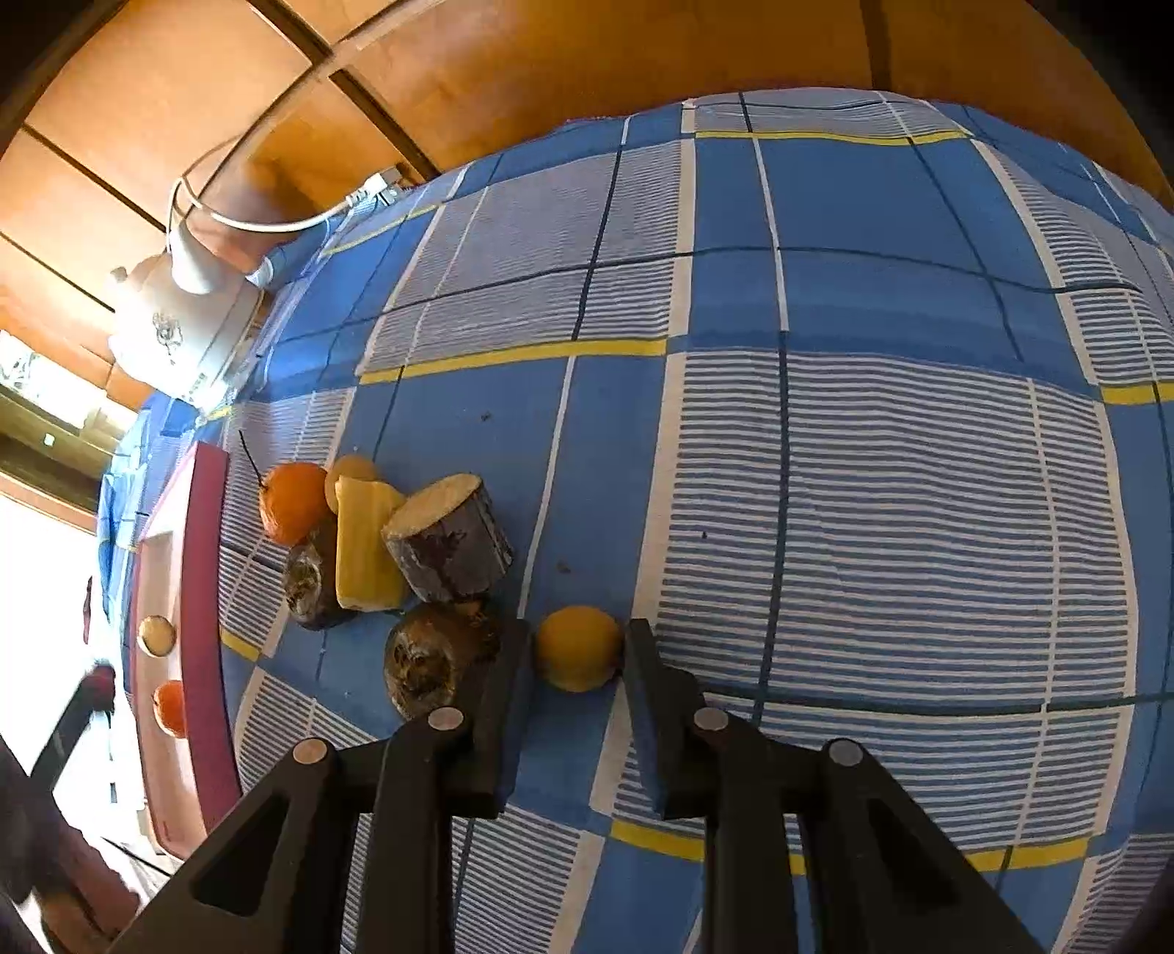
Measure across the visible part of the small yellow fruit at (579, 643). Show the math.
Real span ≈ 2.4 cm
Opposite edges: (579, 605), (579, 693)
Span in the image = 693 - 605 = 88 px
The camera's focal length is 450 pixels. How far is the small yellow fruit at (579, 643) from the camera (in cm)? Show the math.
Distance = focal length · real span / span in the image = 450 · 2.4 / 88 = 12.3 cm
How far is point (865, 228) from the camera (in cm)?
12.8
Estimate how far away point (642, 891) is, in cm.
9.5
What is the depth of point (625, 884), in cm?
9.7
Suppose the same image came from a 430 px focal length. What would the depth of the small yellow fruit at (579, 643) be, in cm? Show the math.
Distance = focal length · real span / span in the image = 430 · 2.4 / 88 = 11.7 cm
